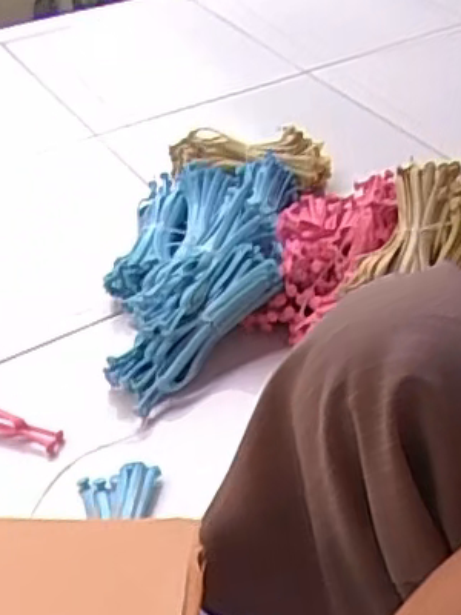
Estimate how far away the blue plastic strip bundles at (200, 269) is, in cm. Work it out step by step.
Endpoints: (295, 176), (104, 374)
Actual size ≈ 32.5 cm
Apparent size = √((295 - 104)² + (374 - 176)²) = 275 px
Focal length ≈ 860 px
Depth = focal length × actual size / apparent size = 860 × 32.5 / 275 = 101.6 cm
